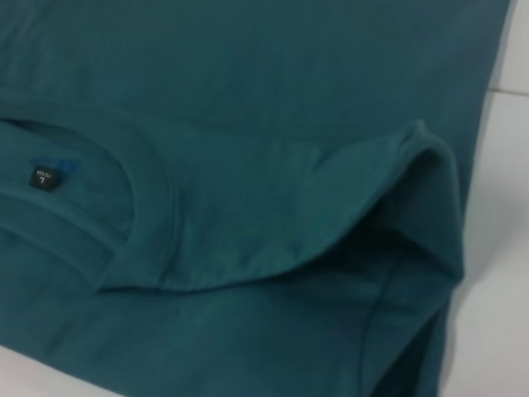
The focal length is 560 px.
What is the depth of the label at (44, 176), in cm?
39.0
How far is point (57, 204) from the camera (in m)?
0.347
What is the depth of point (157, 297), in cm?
29.8
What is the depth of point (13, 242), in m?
0.337
